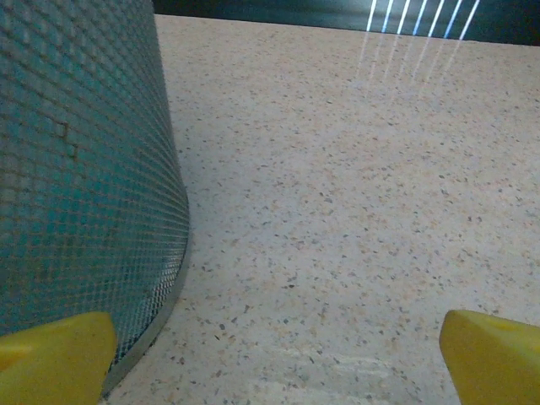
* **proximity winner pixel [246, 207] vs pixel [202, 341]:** pixel [202, 341]
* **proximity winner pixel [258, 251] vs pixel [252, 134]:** pixel [258, 251]
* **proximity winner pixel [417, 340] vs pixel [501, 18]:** pixel [417, 340]
